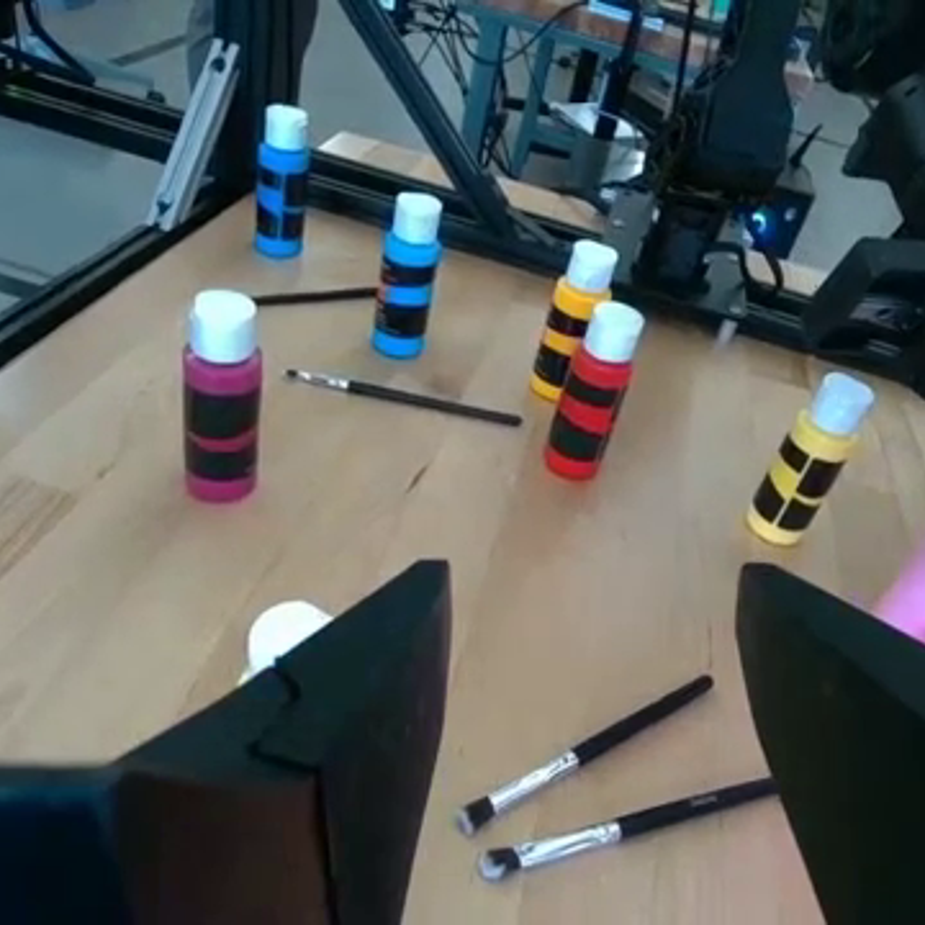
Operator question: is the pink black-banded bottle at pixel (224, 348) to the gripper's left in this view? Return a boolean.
True

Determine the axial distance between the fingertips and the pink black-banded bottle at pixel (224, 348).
About 25.2 cm

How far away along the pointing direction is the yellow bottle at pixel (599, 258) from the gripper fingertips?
About 39.9 cm

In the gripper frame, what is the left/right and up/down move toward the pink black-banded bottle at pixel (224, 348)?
Left: 13.9 cm, down: 2.6 cm

